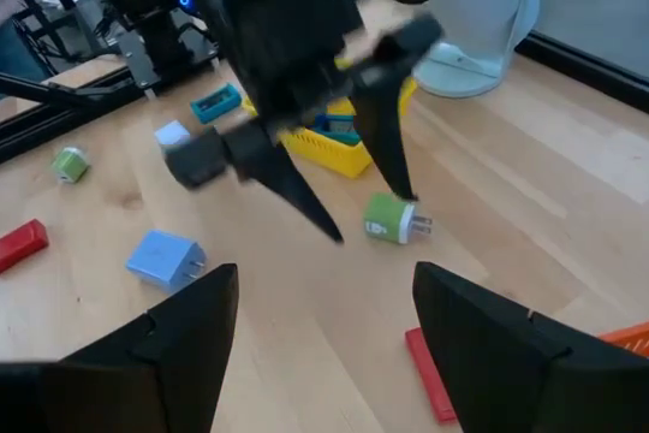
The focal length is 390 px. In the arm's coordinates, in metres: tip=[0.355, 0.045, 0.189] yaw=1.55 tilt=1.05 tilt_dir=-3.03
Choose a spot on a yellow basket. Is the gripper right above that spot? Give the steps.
Yellow basket: pixel (345, 158)
Going straight down, the gripper lands at: (377, 425)
Error right in the image ≈ -0.001 m
Error up in the image ≈ 0.224 m
Image right, in the arm's axes = (cos(yaw), sin(yaw)) = (cos(1.55), sin(1.55)) = (0.021, 1.000)
Image up, in the arm's axes = (-sin(yaw), cos(yaw)) = (-1.000, 0.021)
Move = error right × image right + error up × image up = -0.001 × (0.021, 1.000) + 0.224 × (-1.000, 0.021) = (-0.224, 0.004) m
New position = tip + move = (0.355, 0.045) + (-0.224, 0.004) = (0.131, 0.049) m
Length of the move = √((-0.224)² + 0.004²) = 0.224 m
Lined up (within 0.02 m)? 0.224 ≥ 0.02, so no
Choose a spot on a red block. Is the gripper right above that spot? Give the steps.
Red block: pixel (24, 241)
Going straight down, the gripper lands at: (377, 425)
Error right in the image ≈ -0.353 m
Error up in the image ≈ 0.185 m
Image right, in the arm's axes = (cos(yaw), sin(yaw)) = (cos(1.55), sin(1.55)) = (0.021, 1.000)
Image up, in the arm's axes = (-sin(yaw), cos(yaw)) = (-1.000, 0.021)
Move = error right × image right + error up × image up = -0.353 × (0.021, 1.000) + 0.185 × (-1.000, 0.021) = (-0.192, -0.349) m
New position = tip + move = (0.355, 0.045) + (-0.192, -0.349) = (0.163, -0.304) m
Length of the move = √((-0.192)² + (-0.349)²) = 0.398 m
Lined up (within 0.02 m)? 0.398 ≥ 0.02, so no
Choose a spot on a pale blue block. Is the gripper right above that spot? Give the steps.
Pale blue block: pixel (166, 257)
Going straight down, the gripper lands at: (377, 425)
Error right in the image ≈ -0.170 m
Error up in the image ≈ 0.135 m
Image right, in the arm's axes = (cos(yaw), sin(yaw)) = (cos(1.55), sin(1.55)) = (0.021, 1.000)
Image up, in the arm's axes = (-sin(yaw), cos(yaw)) = (-1.000, 0.021)
Move = error right × image right + error up × image up = -0.170 × (0.021, 1.000) + 0.135 × (-1.000, 0.021) = (-0.139, -0.167) m
New position = tip + move = (0.355, 0.045) + (-0.139, -0.167) = (0.216, -0.122) m
Length of the move = √((-0.139)² + (-0.167)²) = 0.217 m
Lined up (within 0.02 m)? 0.217 ≥ 0.02, so no
